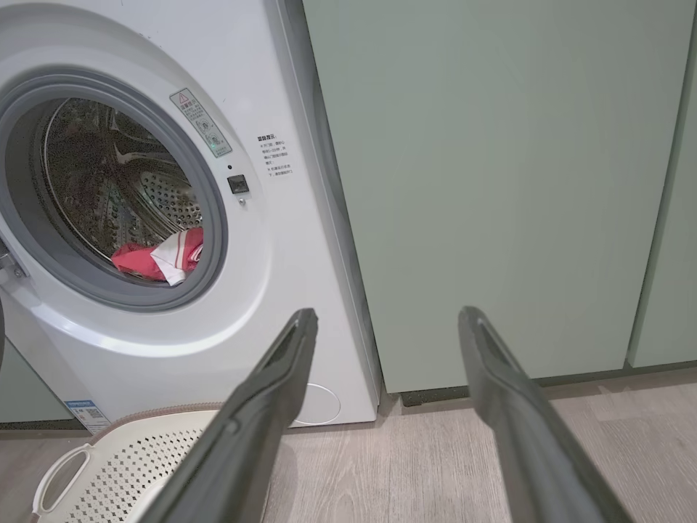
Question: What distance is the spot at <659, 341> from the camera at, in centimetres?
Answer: 53.3

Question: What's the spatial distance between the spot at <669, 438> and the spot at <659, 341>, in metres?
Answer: 0.168

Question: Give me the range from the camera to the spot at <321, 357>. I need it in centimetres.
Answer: 59.9

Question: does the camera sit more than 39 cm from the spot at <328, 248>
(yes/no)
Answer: yes

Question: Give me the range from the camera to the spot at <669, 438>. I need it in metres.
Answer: 0.515

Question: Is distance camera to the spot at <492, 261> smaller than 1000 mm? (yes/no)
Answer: yes

